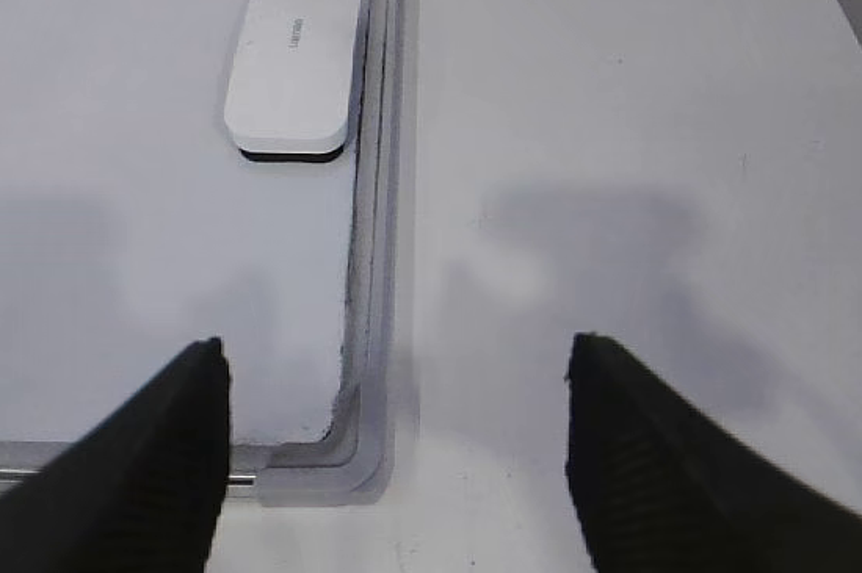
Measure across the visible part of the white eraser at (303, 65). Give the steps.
True span: about 6.2 cm
Edge pixels: (233, 57), (353, 71)
Apparent span = sqrt((353 - 233)^2 + (71 - 57)^2) = 121 px
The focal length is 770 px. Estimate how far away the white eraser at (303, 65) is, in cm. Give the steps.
Depth = focal length * true span / apparent span = 770 * 6.2 / 121 = 39.5 cm
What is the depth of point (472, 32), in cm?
45.6
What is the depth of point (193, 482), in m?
0.101
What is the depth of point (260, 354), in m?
0.323
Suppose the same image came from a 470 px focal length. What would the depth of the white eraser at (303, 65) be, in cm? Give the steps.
Depth = focal length * true span / apparent span = 470 * 6.2 / 121 = 24.1 cm
